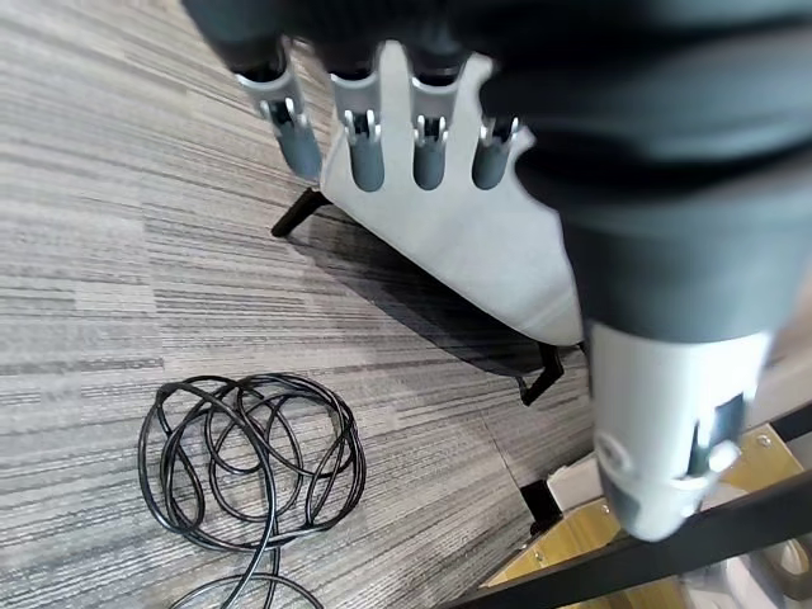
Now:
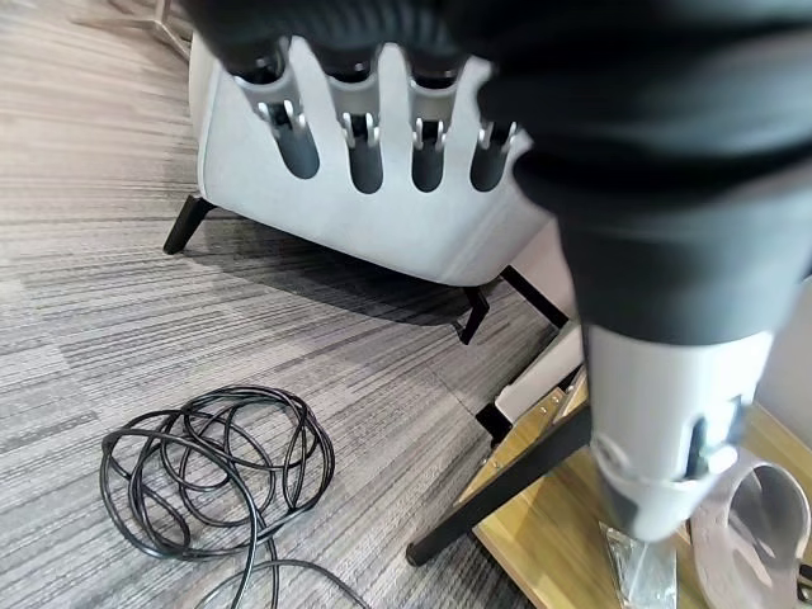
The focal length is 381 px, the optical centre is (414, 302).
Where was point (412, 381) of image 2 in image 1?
[462, 427]
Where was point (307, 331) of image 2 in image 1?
[374, 343]
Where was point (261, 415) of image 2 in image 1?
[308, 412]
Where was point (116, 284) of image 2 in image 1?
[221, 249]
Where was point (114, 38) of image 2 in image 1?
hidden
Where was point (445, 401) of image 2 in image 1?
[491, 461]
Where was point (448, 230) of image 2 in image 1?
[547, 279]
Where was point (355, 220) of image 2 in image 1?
[454, 245]
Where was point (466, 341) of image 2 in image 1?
[527, 402]
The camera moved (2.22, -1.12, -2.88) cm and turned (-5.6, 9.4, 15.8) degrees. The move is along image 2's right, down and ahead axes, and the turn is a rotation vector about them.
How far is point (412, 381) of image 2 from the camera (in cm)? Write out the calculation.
In image 1: (462, 427)
Lens distortion: small
Without the rotation = (462, 427) rotated by (5.6, -9.4, -15.8) degrees = (426, 377)
Parallax in x = 426 - 412 = 14 px
Pixels from centre = 426 - 414 = 12 px
Depth = (focal length * move right - pixels from centre * move ahead) / parallax = (381 * 2.22 - 12 * (-2.88)) / 14 = (845.82 - (-34.56)) / 14 = 880.38 / 14 = 62.9 cm
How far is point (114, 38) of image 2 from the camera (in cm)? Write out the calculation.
In image 1: hidden, so can't triangulate
Depth by eye ≈ 96.1 cm
